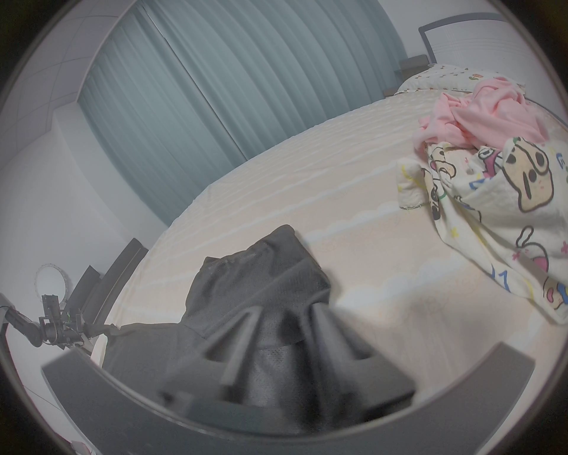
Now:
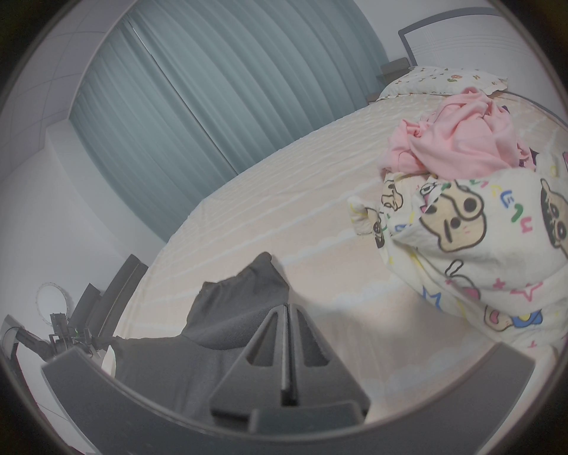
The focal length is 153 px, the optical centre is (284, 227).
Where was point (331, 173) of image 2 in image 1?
[357, 151]
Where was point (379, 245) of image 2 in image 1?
[436, 216]
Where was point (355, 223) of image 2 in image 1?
[402, 192]
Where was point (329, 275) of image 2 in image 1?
[374, 252]
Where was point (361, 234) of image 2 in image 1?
[407, 208]
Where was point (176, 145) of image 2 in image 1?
[185, 128]
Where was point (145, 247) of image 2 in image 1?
[148, 231]
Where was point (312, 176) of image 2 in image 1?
[335, 155]
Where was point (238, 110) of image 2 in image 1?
[251, 95]
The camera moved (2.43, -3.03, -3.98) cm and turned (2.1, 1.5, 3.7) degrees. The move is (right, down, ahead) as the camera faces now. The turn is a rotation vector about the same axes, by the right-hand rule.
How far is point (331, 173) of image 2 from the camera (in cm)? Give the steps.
Match in image 1: (357, 151)
Lens distortion: too large to triangulate
Depth ≈ 31.5 cm
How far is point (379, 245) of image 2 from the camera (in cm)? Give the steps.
Match in image 1: (436, 216)
Lens distortion: too large to triangulate
Depth ≈ 13.1 cm
